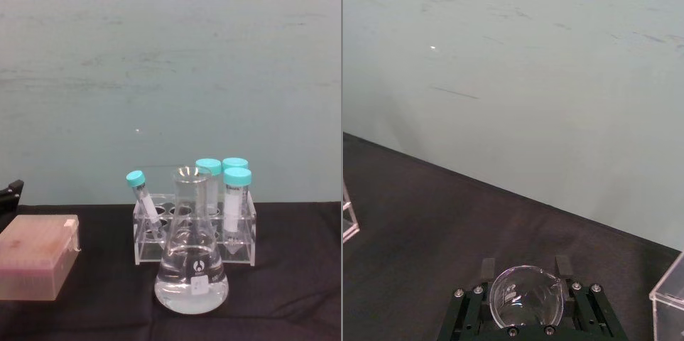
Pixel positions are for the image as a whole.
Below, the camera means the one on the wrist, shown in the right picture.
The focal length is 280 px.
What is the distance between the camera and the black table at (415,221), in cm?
29.1 cm.
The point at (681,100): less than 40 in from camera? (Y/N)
Y.
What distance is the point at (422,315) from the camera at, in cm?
21.7 cm or so.
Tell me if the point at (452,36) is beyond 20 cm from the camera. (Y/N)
Y.
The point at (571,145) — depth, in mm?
610 mm.
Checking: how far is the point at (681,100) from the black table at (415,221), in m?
Straight line: 0.459 m.
